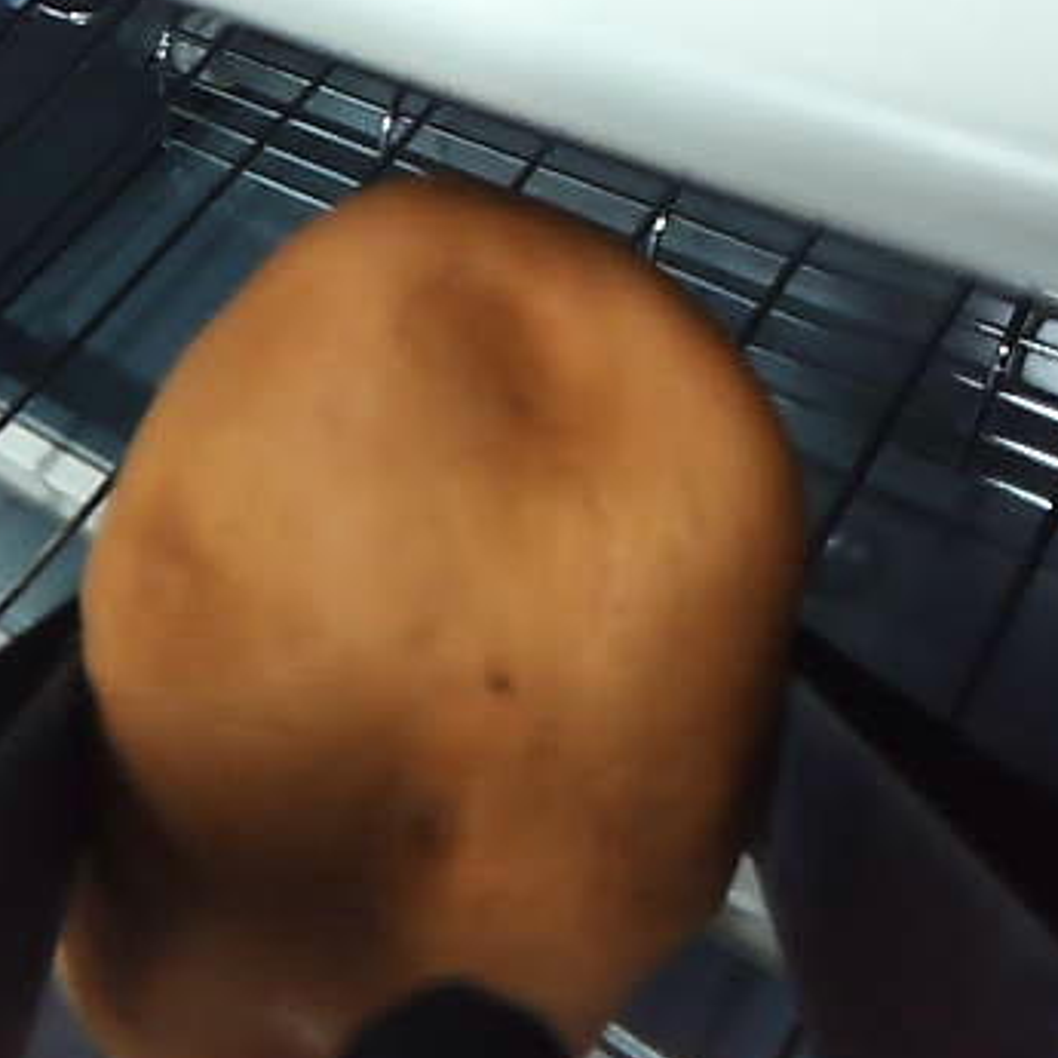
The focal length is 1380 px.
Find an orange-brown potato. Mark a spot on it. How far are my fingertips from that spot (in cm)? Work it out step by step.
Where the fingertips would meet: pixel (434, 630), depth ≈ 13.4 cm
Orange-brown potato: pixel (443, 581), depth ≈ 9.5 cm
Ahead = object depth − fingertip depth = 9.5 − 13.4 = -3.9 cm
Right of the fingertips ≈ 0.1 cm
Down from the fingertips ≈ -1.1 cm
Distance = √(ahead² + right² + down²) = √((-3.9)² + 0.1² + (-1.1)²) = 4.1 cm
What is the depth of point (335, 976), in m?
0.101
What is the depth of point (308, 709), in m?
0.096
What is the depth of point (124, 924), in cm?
10.7
